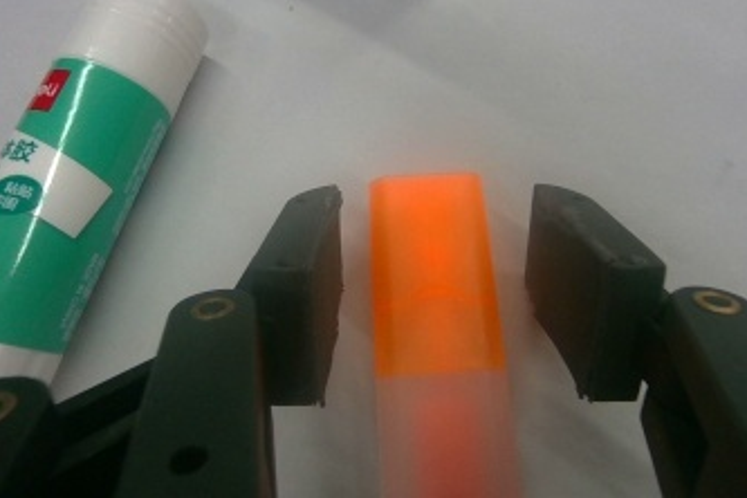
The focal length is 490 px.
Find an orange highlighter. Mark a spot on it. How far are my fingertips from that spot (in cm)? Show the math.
Where the fingertips would meet: pixel (439, 256), depth ≈ 11.2 cm
Orange highlighter: pixel (445, 425), depth ≈ 8.7 cm
Ahead = object depth − fingertip depth = 8.7 − 11.2 = -2.5 cm
Right of the fingertips ≈ -0.1 cm
Down from the fingertips ≈ 2.9 cm
Total distance = √(ahead² + right² + down²) = √((-2.5)² + (-0.1)² + 2.9²) = 3.8 cm
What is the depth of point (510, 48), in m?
0.131
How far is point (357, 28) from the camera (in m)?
0.134
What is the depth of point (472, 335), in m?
0.090
